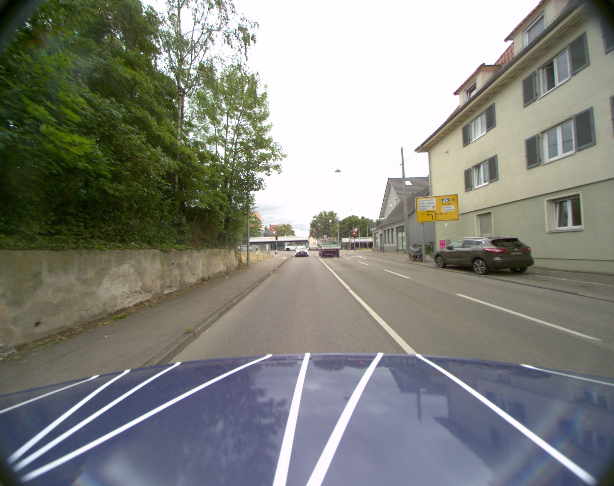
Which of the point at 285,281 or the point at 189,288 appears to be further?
the point at 285,281

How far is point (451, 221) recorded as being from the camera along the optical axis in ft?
51.4

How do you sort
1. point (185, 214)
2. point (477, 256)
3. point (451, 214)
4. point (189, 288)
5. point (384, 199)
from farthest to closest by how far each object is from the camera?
point (384, 199), point (451, 214), point (477, 256), point (185, 214), point (189, 288)

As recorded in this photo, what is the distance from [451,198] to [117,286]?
16818 millimetres

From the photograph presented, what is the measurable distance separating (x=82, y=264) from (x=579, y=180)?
15.5m

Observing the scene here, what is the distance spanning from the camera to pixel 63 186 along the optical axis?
390 cm

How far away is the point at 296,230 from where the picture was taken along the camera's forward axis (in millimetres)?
77464

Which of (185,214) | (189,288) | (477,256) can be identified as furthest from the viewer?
(477,256)

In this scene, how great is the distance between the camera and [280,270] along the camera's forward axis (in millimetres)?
14307

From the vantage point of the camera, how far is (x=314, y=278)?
34.0 ft

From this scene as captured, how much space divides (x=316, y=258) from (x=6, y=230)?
812 inches

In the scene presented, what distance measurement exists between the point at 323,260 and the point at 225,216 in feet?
34.9

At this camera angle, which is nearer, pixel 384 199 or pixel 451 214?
pixel 451 214

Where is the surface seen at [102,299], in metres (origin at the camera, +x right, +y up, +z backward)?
(-4.52, -1.19, -4.74)

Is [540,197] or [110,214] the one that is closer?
[110,214]

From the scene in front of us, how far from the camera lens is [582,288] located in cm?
653

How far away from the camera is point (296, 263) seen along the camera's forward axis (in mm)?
19252

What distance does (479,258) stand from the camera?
9.29 meters

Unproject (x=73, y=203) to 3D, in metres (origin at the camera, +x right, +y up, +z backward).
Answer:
(-4.55, 0.81, -4.18)

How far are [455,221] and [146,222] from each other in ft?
57.6

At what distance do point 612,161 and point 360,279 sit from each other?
9.29m

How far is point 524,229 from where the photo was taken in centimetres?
1035

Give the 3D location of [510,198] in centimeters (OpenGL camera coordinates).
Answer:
(1021, 234, -1088)
